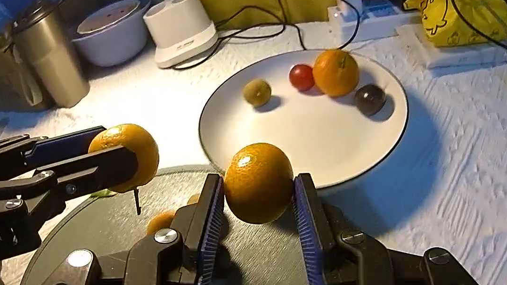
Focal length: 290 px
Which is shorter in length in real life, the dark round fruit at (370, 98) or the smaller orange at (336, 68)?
the dark round fruit
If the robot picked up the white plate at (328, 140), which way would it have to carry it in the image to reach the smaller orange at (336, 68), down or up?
up
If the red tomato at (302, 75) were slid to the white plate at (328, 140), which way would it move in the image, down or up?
down
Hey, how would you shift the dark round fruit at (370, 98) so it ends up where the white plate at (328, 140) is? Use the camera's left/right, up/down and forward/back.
left: 1.4 inches; down: 1.4 inches; forward: 0.2 inches
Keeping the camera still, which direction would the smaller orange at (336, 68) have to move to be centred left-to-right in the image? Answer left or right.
left
